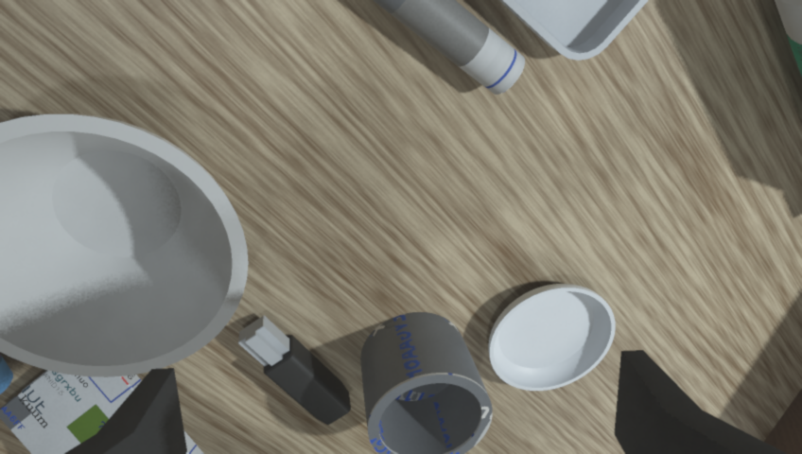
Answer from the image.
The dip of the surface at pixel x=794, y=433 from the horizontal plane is 90 deg.
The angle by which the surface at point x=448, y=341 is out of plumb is 2 deg.
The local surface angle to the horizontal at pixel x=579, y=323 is 0 deg.
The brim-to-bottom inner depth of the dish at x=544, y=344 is 0.7 cm.
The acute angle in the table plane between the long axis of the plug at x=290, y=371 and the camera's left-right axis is 57 deg.
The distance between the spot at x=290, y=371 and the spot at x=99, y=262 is 7.6 cm.
